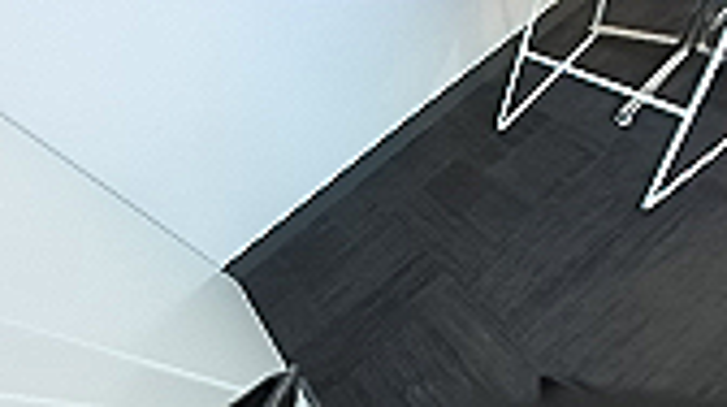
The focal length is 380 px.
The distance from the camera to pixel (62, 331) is 623 millimeters.
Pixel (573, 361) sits 915 millimeters from the camera.
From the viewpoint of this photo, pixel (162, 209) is 1065 millimeters away.
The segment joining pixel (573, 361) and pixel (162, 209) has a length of 1146 millimeters.
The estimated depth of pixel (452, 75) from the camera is 1408 millimeters.
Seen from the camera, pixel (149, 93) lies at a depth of 884 millimeters.
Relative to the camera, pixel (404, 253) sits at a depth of 1210 millimeters.
